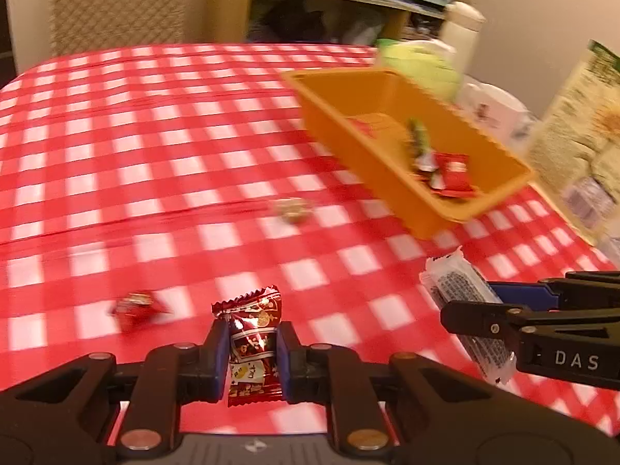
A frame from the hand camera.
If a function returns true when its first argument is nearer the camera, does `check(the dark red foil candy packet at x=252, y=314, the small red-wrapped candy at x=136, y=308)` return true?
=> Yes.
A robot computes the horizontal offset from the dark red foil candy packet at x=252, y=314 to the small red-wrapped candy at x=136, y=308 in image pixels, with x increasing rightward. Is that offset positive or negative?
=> Negative.
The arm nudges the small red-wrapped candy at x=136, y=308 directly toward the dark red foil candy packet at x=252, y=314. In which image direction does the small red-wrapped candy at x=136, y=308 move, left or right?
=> Right.
